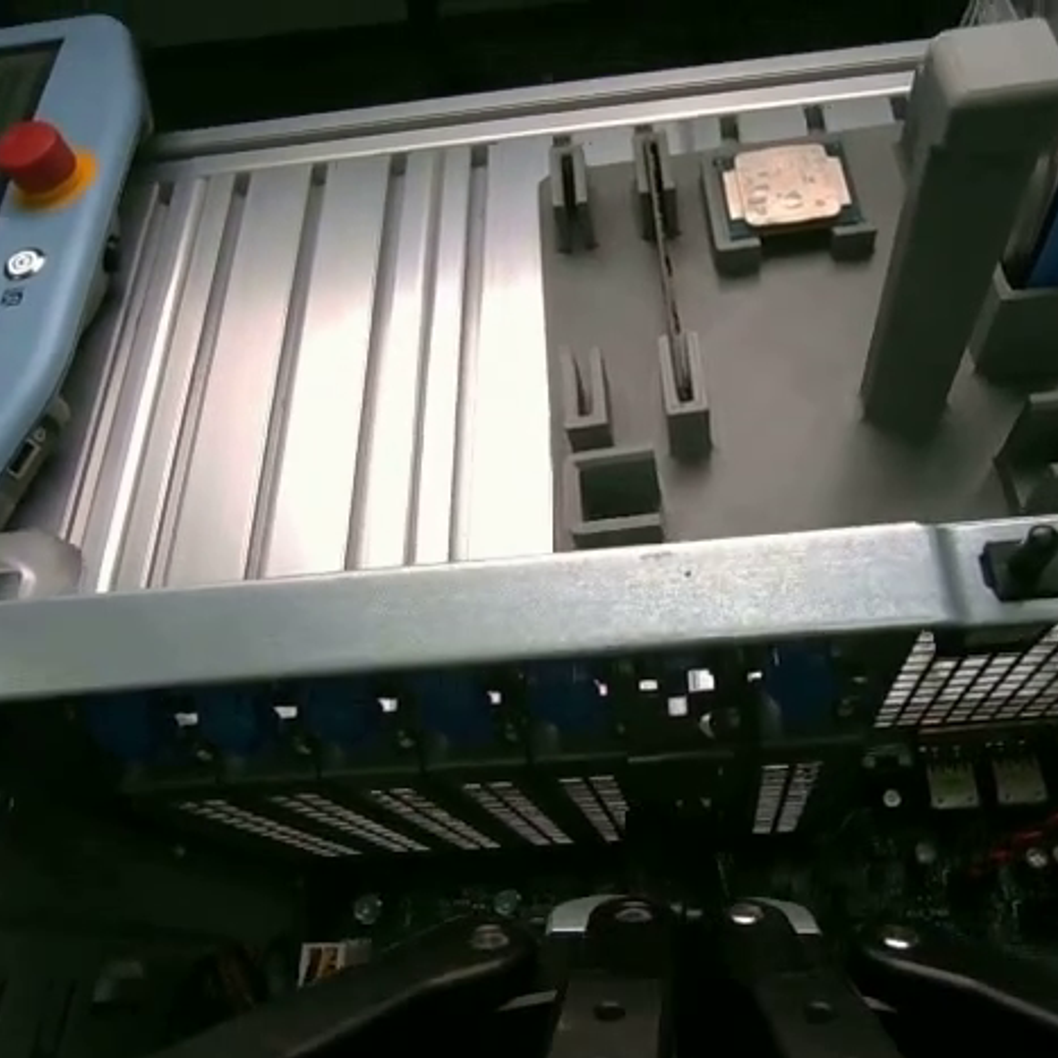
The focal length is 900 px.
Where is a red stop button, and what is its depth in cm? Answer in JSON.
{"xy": [32, 152], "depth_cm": 35.1}
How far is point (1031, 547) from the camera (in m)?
0.13
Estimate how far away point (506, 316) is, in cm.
38.6
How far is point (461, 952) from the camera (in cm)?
10.3
